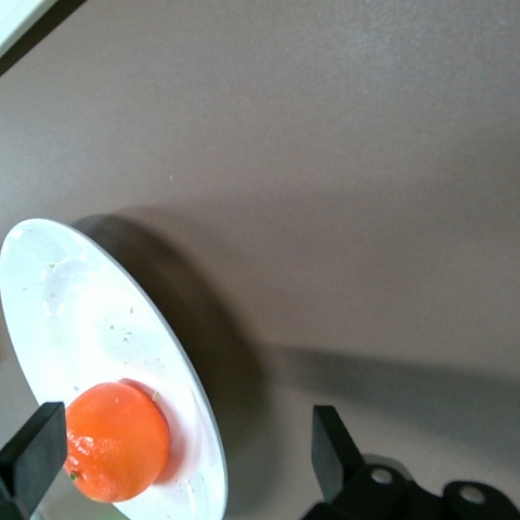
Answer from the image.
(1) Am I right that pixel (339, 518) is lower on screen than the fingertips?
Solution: yes
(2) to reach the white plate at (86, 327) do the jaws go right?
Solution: no
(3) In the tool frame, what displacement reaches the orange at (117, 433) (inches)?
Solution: left by 1.9 inches; down by 1.9 inches; forward by 2.9 inches
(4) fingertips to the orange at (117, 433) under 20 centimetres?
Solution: yes
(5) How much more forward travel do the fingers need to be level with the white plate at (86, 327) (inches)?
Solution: 5.1 inches
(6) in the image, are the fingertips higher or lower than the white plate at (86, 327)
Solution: lower
